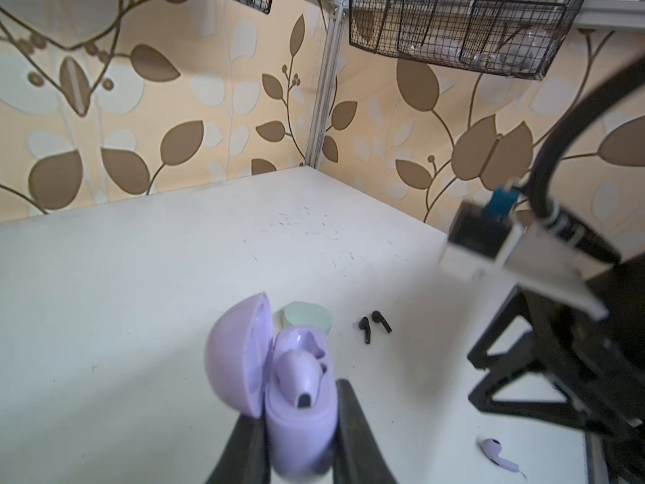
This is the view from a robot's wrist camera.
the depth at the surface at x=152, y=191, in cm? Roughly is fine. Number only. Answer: 55
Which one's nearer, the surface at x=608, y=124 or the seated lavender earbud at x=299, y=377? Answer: seated lavender earbud at x=299, y=377
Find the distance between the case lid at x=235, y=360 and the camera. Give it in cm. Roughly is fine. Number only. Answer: 7
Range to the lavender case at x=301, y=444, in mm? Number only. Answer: 66
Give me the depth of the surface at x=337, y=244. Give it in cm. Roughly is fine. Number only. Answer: 52
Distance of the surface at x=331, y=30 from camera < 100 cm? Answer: Yes
